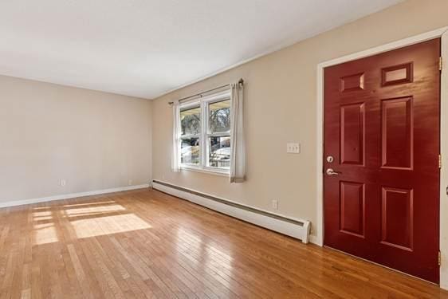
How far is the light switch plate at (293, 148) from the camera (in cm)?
298.4
